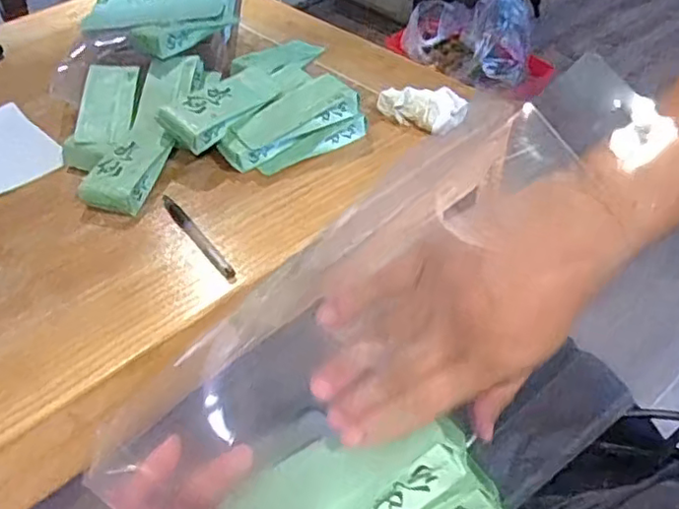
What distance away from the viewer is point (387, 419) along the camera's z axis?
1.057ft

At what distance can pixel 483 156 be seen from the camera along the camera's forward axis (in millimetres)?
698

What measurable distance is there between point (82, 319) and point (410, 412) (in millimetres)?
329

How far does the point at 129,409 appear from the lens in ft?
1.708

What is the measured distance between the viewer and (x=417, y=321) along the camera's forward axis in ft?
1.058

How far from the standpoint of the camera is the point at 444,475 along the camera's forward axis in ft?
1.035

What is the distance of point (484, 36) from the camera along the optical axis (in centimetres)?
191.9

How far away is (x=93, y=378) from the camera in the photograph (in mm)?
487

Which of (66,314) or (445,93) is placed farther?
(445,93)

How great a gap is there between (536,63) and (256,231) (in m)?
1.684

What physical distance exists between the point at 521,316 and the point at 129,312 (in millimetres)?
351

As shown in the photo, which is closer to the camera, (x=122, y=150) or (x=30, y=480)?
(x=30, y=480)

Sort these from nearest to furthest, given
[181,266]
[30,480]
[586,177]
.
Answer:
1. [586,177]
2. [30,480]
3. [181,266]

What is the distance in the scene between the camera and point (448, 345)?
31.0 centimetres

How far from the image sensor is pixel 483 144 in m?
0.715

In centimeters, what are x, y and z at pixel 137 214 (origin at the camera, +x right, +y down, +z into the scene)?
(-19.9, -4.0, 62.3)

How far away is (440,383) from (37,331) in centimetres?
36.2

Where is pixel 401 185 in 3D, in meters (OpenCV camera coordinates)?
(0.064, -0.072, 0.660)

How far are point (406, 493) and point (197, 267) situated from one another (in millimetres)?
315

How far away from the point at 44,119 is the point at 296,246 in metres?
0.384

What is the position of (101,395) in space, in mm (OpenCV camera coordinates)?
(-186, 111, 494)

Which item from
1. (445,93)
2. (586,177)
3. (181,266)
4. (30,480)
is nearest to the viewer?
(586,177)

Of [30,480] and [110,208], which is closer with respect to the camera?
[30,480]
